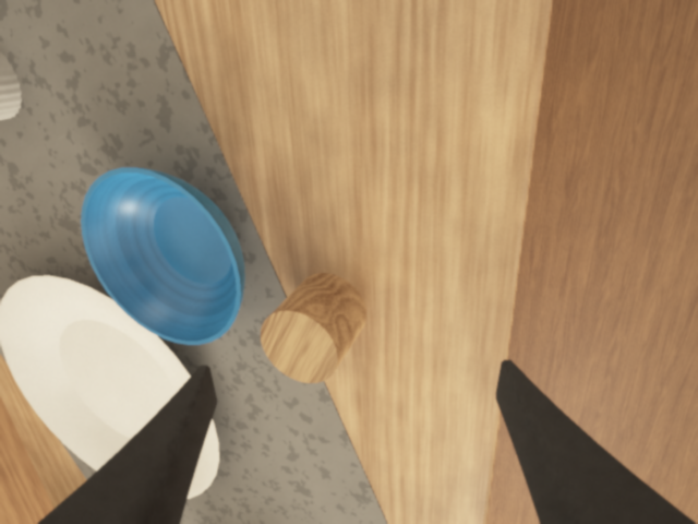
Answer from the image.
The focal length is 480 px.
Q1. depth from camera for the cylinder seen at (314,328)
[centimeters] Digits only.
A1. 26.0

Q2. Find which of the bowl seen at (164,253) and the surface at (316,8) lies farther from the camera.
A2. bowl seen at (164,253)

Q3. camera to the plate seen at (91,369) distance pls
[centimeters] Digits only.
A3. 44.4

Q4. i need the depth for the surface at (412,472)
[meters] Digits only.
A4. 0.348

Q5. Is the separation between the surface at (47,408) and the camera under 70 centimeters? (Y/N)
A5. Y

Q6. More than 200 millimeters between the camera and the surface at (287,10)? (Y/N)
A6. Y

